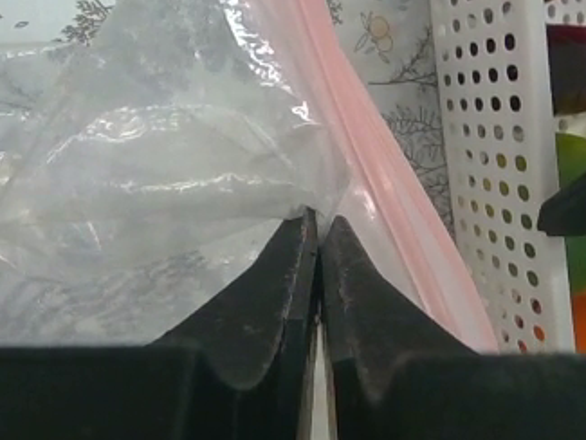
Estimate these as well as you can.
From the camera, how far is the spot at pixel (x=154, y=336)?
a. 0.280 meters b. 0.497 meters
a
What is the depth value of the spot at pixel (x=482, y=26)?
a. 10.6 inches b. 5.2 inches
a
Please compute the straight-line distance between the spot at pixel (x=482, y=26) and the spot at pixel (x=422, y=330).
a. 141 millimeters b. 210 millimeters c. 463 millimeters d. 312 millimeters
b
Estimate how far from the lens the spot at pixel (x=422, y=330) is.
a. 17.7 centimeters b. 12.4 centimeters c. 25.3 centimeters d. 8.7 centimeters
d
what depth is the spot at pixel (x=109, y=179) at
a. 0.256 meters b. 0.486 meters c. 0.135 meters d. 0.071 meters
a
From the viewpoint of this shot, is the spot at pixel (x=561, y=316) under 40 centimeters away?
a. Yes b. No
a
